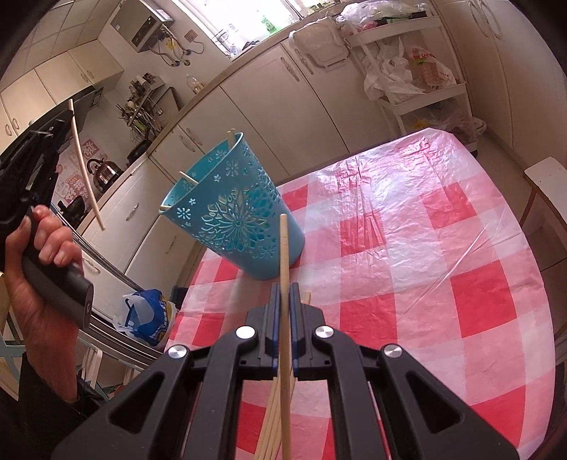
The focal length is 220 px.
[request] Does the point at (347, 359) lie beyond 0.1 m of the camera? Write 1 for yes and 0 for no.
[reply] 0
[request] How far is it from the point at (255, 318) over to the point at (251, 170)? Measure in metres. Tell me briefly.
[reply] I'd say 0.159 m.
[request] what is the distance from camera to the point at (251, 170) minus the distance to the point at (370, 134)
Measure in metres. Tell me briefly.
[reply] My estimate is -0.727 m.
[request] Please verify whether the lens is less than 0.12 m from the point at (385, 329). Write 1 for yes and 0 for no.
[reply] 0
